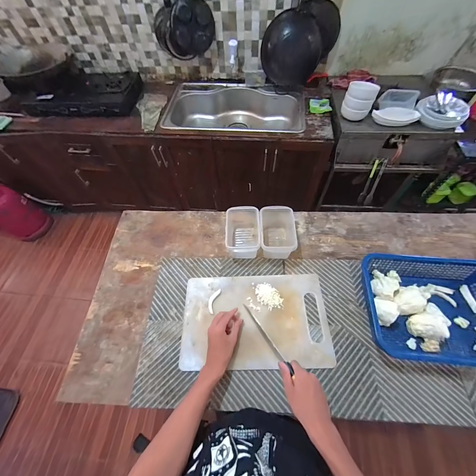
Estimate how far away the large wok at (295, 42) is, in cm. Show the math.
Edges: (292, 7), (292, 87)
Physical span ≈ 44.1 cm
Span in the image = 87 − 7 = 80 px
Focal length ≈ 220 px
Distance from the camera = focal length × physical span ÷ span in the image = 220 × 44.1 ÷ 80 = 121.3 cm
